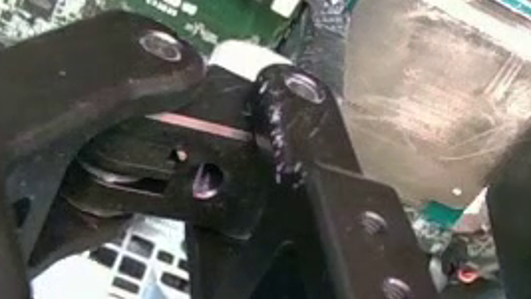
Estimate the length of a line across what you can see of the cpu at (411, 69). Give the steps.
True size ≈ 3.9 cm
Opposite edges: (346, 31), (523, 134)
Size in the image = √((523 - 346)² + (134 - 31)²) = 205 px
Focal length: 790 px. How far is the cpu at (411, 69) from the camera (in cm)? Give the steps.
Depth = focal length × true size / size in the image = 790 × 3.9 / 205 = 15.0 cm
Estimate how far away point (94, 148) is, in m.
0.098
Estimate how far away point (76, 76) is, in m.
0.090
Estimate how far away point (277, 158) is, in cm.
9.9
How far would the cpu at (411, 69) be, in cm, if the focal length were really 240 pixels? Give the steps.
Depth = focal length × true size / size in the image = 240 × 3.9 / 205 = 4.6 cm
